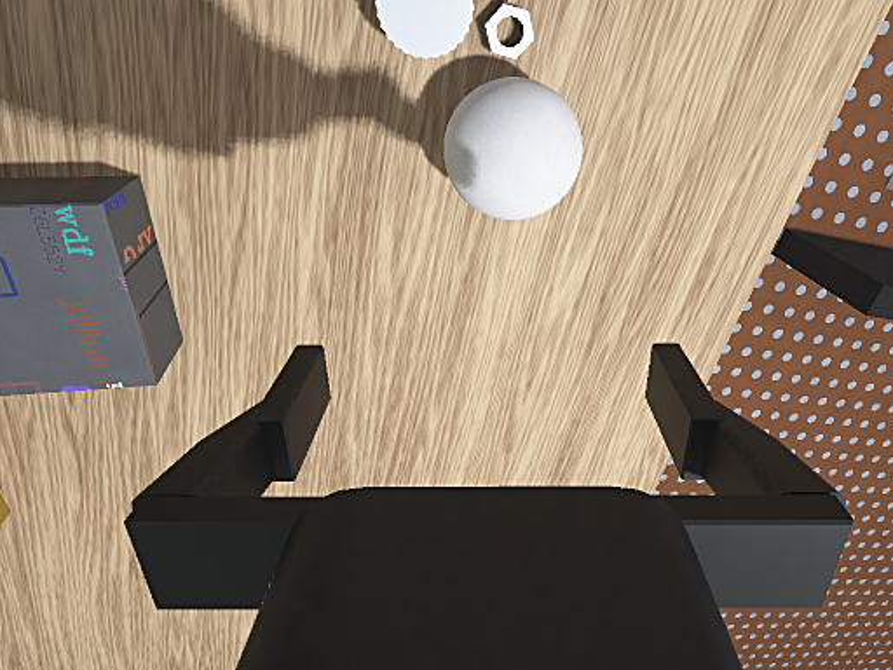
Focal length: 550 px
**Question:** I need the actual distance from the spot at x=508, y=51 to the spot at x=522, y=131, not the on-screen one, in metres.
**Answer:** 0.05

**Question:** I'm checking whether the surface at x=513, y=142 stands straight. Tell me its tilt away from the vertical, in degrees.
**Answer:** 68

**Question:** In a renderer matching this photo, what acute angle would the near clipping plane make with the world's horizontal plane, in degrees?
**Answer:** 32

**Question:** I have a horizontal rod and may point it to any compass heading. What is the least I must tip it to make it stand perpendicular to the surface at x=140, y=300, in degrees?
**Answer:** 1

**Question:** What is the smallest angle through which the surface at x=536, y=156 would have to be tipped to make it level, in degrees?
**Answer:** 11

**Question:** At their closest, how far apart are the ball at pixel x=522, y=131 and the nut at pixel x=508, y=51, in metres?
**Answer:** 0.01

